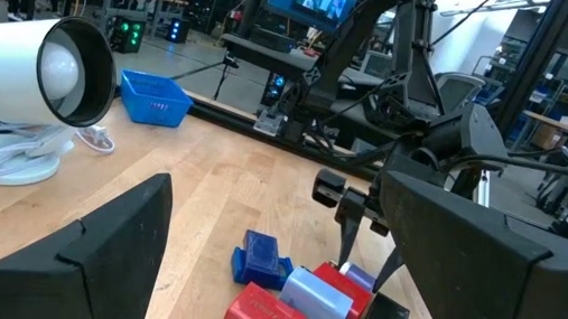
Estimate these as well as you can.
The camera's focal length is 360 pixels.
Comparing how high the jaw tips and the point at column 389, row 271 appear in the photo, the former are higher.
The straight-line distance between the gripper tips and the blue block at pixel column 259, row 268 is 10.0 inches.
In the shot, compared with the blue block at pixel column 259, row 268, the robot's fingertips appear higher.
